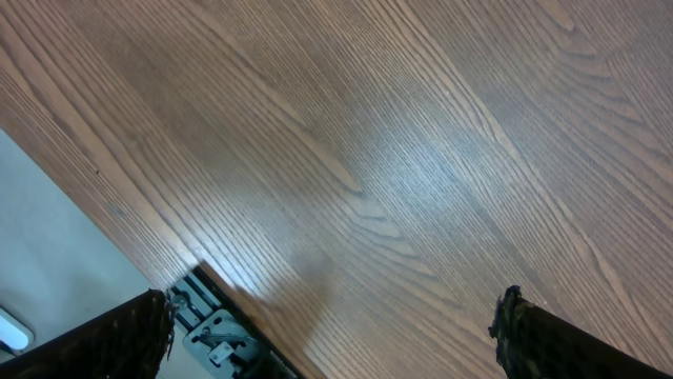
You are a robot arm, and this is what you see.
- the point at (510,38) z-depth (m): 0.360
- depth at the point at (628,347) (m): 0.411
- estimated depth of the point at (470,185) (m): 0.384
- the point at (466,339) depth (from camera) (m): 0.413
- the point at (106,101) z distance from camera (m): 0.376
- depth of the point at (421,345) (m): 0.415
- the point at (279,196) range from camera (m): 0.389
